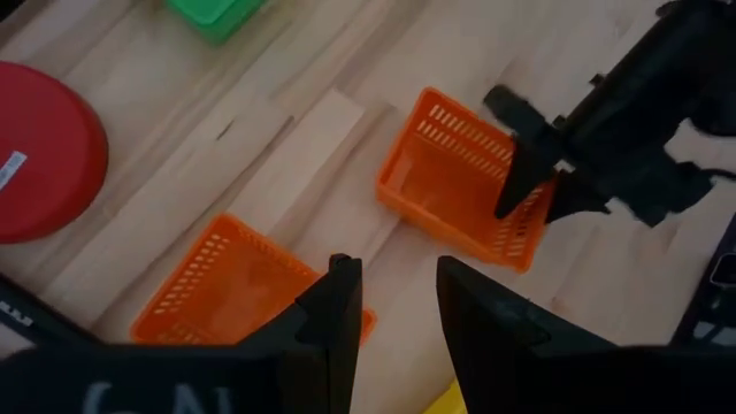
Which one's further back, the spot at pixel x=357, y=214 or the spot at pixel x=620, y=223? the spot at pixel x=620, y=223
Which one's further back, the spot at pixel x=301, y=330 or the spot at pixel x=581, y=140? the spot at pixel x=581, y=140
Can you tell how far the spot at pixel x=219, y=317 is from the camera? 33.2 cm
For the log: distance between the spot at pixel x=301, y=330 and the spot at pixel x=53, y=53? 40.7 cm
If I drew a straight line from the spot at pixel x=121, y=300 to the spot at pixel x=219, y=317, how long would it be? 8.3 cm
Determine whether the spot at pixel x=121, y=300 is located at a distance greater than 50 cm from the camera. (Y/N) N
